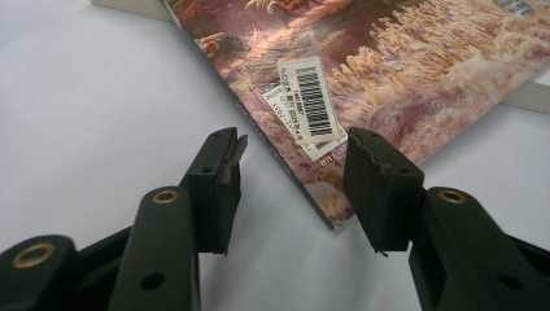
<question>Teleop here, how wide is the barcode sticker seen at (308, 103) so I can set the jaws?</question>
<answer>About 1.7 cm across.</answer>
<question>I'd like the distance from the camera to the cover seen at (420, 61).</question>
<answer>Depth: 12.2 cm.</answer>
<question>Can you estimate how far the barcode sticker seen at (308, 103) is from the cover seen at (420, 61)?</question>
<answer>They're about 5.6 cm apart.</answer>
